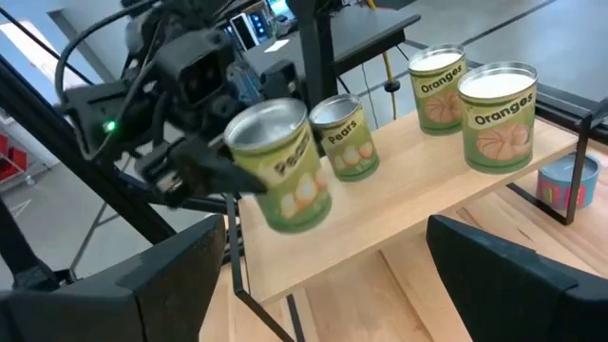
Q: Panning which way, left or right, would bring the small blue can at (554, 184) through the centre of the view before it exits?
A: Right
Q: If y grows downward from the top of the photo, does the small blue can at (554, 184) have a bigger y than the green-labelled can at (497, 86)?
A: Yes
